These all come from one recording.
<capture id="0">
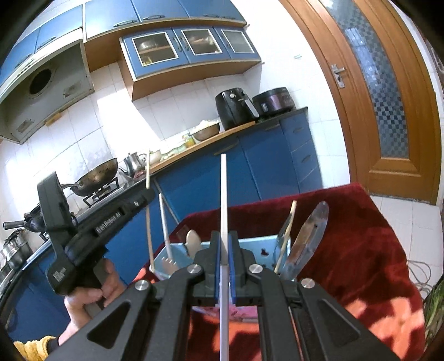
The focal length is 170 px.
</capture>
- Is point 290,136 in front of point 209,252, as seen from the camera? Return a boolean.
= false
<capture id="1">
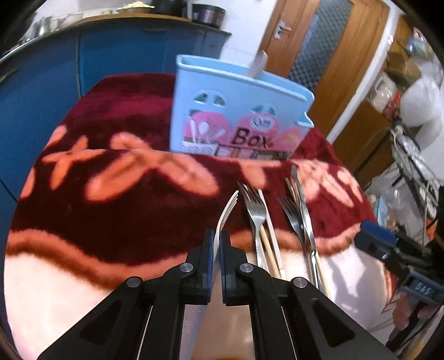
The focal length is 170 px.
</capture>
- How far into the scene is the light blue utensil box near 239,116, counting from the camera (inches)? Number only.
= 6.7
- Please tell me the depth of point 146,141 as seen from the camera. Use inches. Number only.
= 8.6
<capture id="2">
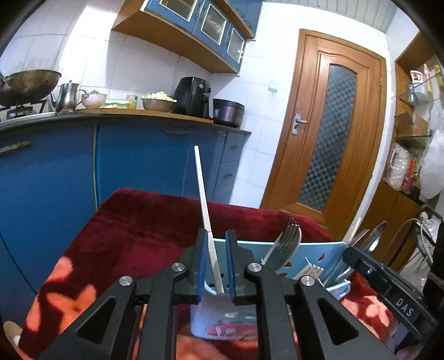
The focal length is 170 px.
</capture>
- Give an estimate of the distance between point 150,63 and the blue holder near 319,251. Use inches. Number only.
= 50.4
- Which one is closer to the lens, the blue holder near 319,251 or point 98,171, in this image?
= blue holder near 319,251
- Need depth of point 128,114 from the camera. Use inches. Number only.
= 17.0
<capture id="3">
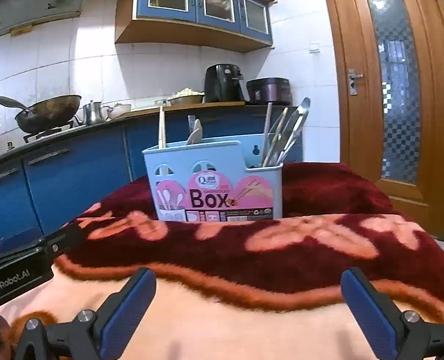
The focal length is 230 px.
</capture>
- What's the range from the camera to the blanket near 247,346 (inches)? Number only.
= 4.4
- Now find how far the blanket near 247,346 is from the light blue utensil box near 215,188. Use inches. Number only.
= 7.8
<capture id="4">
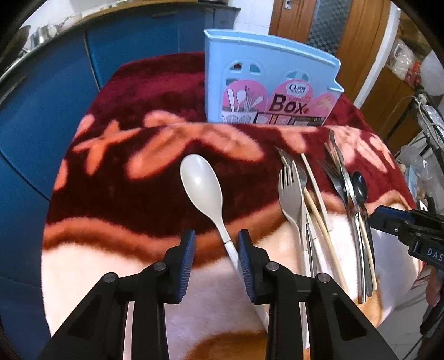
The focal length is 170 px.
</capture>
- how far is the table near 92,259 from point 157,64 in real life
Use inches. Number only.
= 16.0
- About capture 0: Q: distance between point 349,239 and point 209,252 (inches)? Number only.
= 10.1
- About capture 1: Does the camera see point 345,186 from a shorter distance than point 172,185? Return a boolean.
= false
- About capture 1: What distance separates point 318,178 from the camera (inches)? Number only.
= 9.4
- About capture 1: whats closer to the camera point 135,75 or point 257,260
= point 257,260
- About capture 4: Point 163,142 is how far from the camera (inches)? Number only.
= 6.7
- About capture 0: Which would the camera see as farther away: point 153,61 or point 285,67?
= point 285,67
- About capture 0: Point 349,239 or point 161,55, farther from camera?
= point 161,55
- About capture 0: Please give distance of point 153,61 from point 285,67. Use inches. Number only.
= 39.9
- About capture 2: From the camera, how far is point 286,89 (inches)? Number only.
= 45.8
